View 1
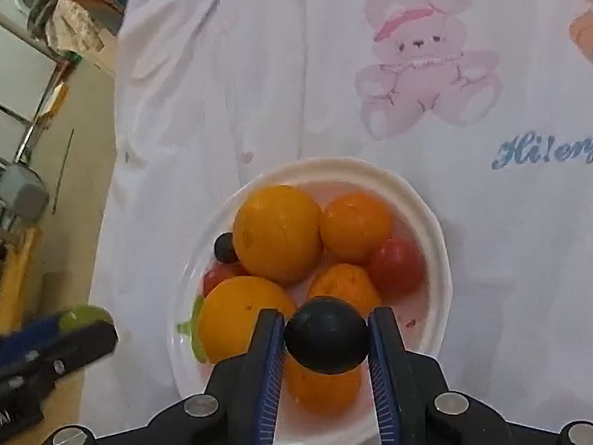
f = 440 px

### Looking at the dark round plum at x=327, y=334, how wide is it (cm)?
Roughly 2.3 centimeters.

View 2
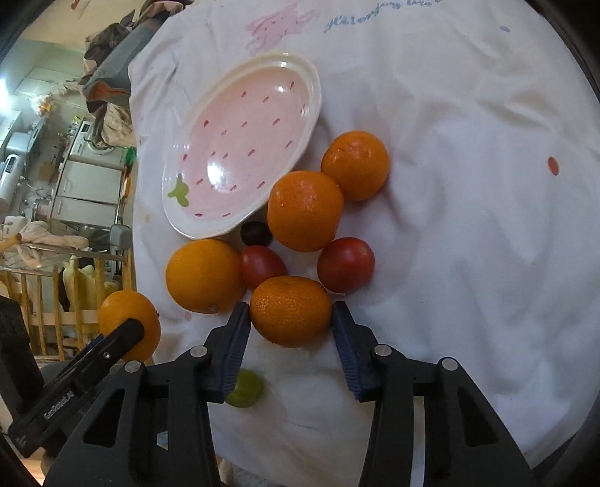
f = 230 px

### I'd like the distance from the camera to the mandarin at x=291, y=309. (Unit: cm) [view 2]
I'd say 10.8 centimeters.

